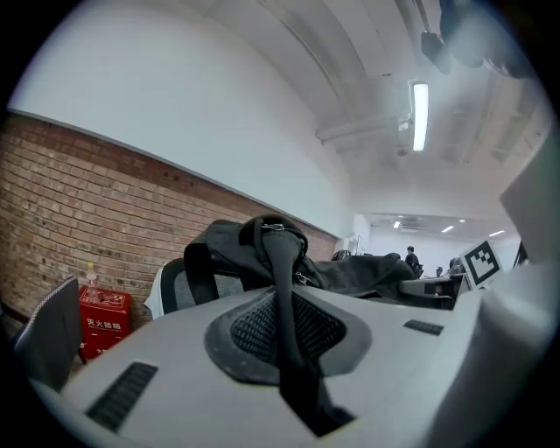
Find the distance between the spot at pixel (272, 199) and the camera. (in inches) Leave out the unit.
47.1
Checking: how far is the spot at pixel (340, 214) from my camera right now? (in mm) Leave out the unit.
2578
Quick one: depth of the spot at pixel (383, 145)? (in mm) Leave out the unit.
1800
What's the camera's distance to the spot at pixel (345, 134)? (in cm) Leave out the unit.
154.6
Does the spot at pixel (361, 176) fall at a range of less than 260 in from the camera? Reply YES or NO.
YES
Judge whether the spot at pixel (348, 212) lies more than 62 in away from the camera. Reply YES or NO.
YES
